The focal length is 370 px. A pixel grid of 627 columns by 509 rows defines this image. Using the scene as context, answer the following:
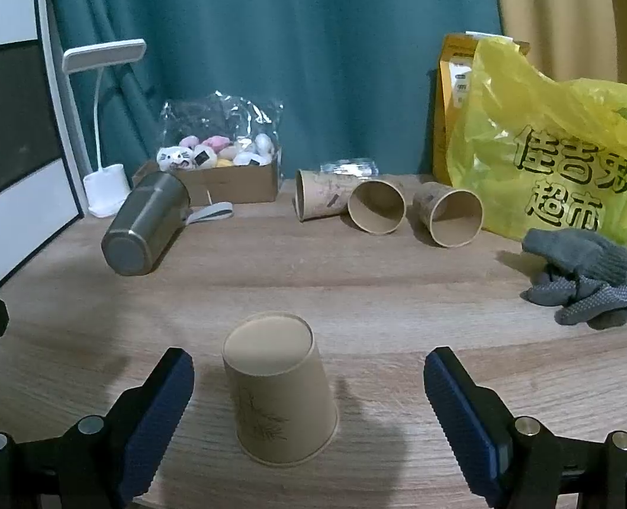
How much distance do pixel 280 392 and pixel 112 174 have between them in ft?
2.025

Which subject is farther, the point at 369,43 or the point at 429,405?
the point at 369,43

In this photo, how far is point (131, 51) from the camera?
0.497 m

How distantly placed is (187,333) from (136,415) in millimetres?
262

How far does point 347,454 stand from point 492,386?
12.1cm

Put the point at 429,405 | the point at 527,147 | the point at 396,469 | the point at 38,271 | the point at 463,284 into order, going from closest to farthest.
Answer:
the point at 396,469 < the point at 429,405 < the point at 463,284 < the point at 527,147 < the point at 38,271

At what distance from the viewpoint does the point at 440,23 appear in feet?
1.640

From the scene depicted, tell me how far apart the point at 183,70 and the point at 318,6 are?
26.8cm

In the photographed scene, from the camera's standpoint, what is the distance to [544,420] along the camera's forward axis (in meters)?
0.203

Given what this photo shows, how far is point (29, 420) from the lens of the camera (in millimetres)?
223

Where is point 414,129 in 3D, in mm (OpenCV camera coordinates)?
(180, -221, 603)

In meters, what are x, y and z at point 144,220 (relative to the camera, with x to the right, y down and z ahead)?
(-0.205, -0.041, 0.409)

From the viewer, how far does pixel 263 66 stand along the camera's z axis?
58.6 centimetres

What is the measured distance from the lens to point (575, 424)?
19.2cm

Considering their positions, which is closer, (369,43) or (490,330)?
(490,330)

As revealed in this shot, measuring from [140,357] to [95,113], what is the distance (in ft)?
1.704

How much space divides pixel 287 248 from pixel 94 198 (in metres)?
0.438

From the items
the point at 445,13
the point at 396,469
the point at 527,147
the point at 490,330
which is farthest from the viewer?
the point at 445,13

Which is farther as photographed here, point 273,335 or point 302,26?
point 302,26

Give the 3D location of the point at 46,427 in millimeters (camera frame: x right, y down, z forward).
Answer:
(-224, 146, 220)

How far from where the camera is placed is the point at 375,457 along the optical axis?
0.207 meters

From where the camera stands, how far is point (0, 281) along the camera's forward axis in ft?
1.379

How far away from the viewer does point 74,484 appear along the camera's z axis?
1.99 inches
